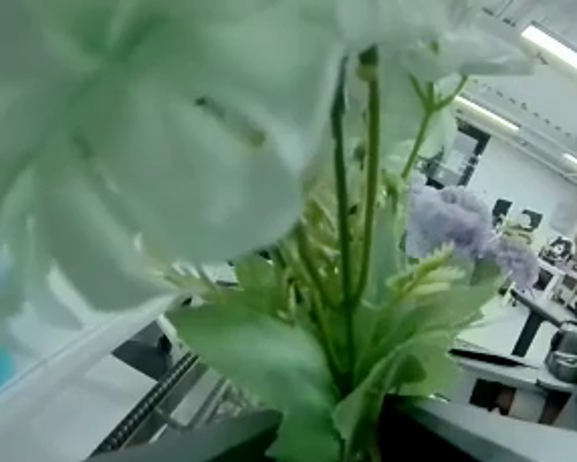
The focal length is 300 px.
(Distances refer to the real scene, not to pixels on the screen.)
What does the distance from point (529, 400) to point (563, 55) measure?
2924 mm

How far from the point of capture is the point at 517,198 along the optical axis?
336.6 centimetres

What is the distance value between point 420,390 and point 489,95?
477.9 cm

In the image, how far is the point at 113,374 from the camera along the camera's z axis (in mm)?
808

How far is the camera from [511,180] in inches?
134.71

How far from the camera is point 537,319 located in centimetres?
86.7

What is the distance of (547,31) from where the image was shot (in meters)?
1.593

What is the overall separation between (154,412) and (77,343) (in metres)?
0.154

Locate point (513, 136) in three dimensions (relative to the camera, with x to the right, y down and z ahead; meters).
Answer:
(3.042, -1.399, 3.443)

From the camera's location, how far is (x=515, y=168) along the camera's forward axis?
3.405 m

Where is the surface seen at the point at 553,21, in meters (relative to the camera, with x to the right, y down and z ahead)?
(2.205, -1.951, 1.785)

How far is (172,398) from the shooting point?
0.302 metres

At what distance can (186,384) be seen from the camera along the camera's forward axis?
12.85 inches

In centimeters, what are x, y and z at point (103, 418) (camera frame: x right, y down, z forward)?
(-49.5, 46.4, 66.9)

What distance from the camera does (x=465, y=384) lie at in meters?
0.171

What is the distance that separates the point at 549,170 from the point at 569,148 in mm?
430
